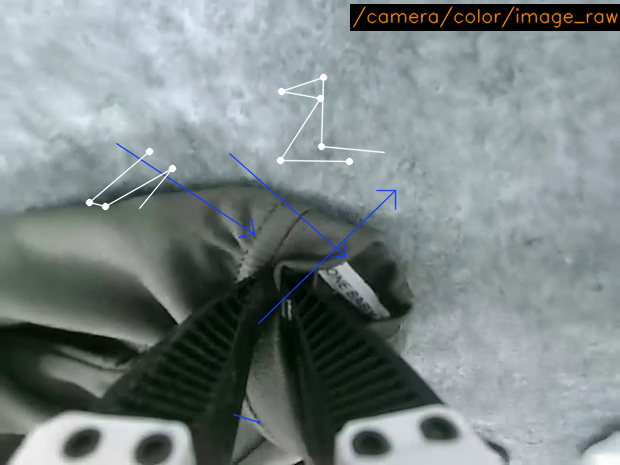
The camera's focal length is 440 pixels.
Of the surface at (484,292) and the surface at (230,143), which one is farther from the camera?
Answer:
The surface at (484,292).
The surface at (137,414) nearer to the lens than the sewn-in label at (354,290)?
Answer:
Yes.
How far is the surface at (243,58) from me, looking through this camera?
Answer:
3.9in.
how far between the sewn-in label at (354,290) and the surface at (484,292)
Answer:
1.7in.
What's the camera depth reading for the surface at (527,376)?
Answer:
6.5in.
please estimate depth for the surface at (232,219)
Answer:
4.7in.
